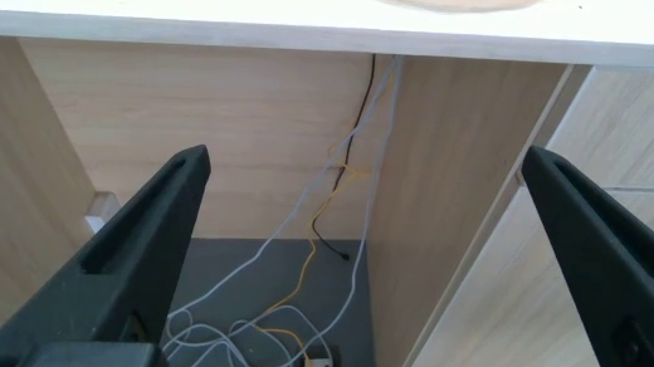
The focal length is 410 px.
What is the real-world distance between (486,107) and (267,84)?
0.515m

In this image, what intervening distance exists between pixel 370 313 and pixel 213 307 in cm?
41.0

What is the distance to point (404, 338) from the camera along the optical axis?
0.782 m

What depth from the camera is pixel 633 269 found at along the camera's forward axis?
8.5 cm

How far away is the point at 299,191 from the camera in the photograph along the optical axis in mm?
1101

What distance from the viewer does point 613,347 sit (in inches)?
3.55

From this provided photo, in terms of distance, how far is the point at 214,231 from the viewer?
1230 mm

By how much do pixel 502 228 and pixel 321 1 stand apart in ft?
0.940

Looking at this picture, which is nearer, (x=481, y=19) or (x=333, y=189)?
(x=481, y=19)

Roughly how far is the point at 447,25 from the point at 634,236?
20.5 centimetres

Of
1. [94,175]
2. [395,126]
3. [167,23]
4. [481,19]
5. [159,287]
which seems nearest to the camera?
[159,287]

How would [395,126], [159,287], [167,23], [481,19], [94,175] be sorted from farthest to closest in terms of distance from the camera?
[94,175] → [395,126] → [481,19] → [167,23] → [159,287]

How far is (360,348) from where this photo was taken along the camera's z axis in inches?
41.87

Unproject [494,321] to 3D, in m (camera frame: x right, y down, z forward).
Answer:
(0.239, 0.195, 0.597)

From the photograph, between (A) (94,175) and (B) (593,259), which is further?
(A) (94,175)

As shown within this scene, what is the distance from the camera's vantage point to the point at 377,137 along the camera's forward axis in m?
0.951

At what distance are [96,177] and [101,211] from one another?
0.086 metres

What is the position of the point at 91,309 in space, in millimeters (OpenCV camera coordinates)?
(-41, 22, 75)

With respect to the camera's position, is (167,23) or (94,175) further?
(94,175)

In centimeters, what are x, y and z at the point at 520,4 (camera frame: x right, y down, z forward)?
(14.1, -13.1, 30.2)

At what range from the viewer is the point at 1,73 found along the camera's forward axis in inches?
30.10

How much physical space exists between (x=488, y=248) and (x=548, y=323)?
247mm

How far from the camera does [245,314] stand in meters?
1.105
